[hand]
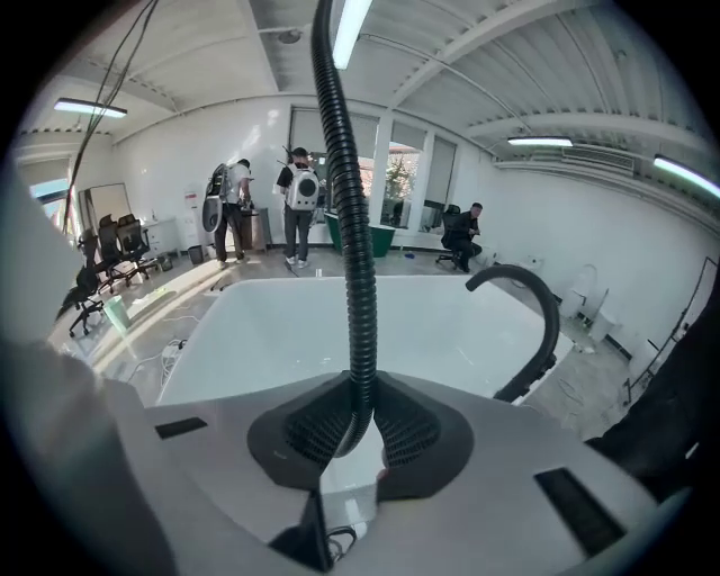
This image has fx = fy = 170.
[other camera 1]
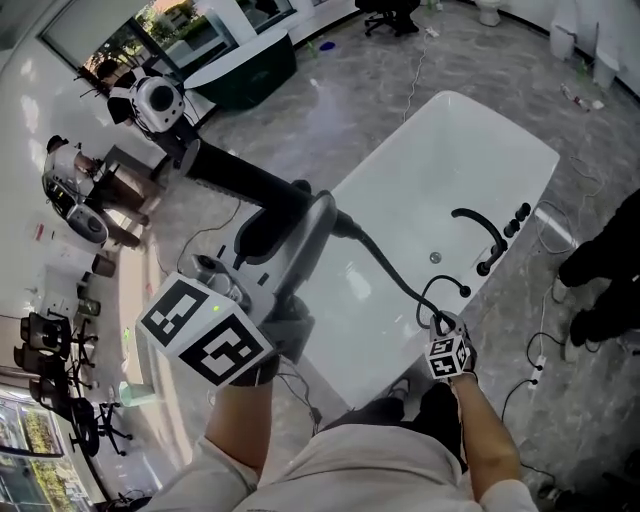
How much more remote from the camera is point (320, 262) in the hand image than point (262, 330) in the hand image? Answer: 1.91 metres
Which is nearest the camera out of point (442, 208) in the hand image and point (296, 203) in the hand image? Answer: point (296, 203) in the hand image
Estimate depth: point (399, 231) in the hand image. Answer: 3.50 metres
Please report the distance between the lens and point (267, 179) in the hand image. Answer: 2.37 metres
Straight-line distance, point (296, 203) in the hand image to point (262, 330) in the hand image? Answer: 1.71 metres
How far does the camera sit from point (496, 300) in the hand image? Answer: 0.89 metres
